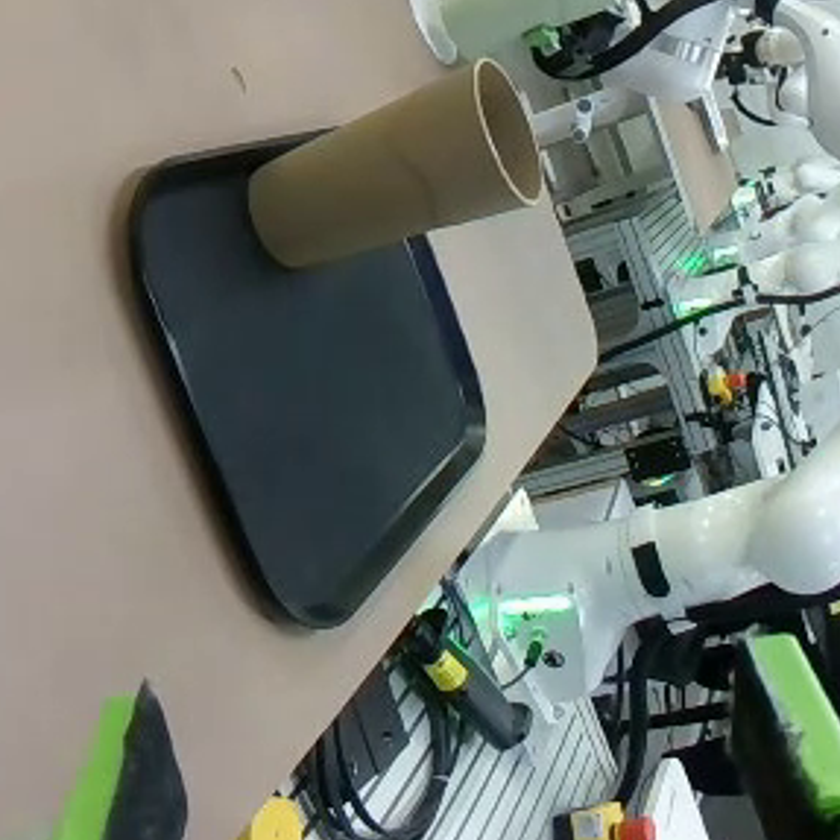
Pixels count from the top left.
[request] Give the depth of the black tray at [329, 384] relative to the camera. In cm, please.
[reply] 64.1 cm
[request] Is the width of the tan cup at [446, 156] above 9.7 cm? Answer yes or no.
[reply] no
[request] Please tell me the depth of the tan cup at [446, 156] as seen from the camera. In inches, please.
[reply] 21.6 in
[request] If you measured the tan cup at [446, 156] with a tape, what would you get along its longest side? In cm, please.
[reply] 17.1 cm
